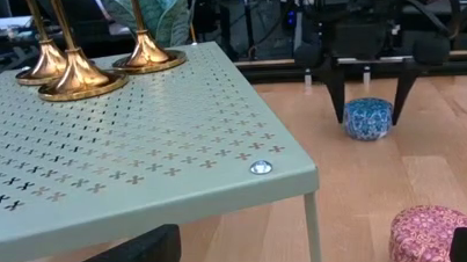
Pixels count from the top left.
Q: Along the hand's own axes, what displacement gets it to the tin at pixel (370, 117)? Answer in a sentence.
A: The TCP reaches the tin at pixel (370, 117) after a tool-frame translation of 4.2 inches right, 1.5 inches down and 15.2 inches forward.
